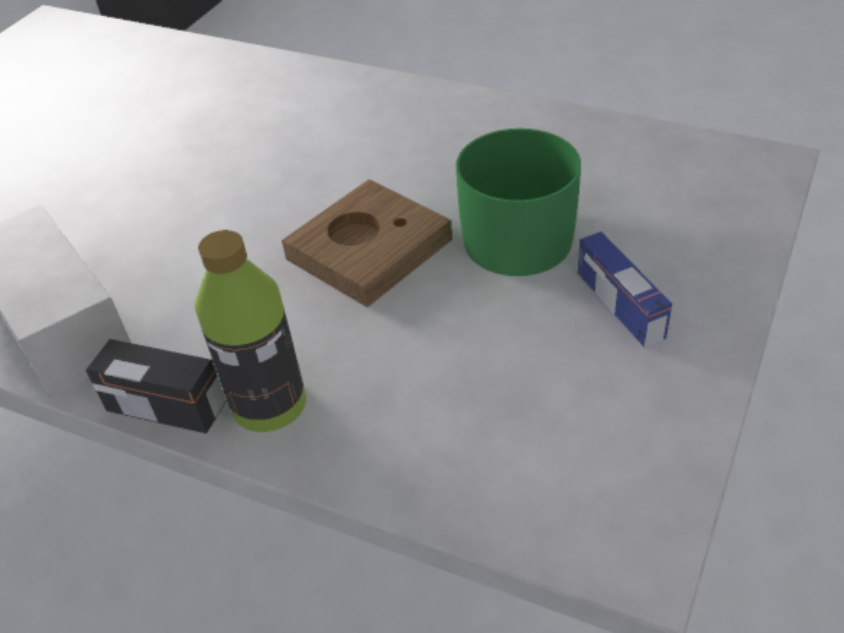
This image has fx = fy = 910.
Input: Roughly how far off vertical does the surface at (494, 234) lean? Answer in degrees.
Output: Approximately 2°.
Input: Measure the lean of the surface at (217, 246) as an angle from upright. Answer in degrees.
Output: Approximately 90°.
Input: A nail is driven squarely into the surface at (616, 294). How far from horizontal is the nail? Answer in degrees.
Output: Approximately 0°.
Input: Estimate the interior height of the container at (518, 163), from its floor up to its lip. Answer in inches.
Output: Approximately 3.2 inches.
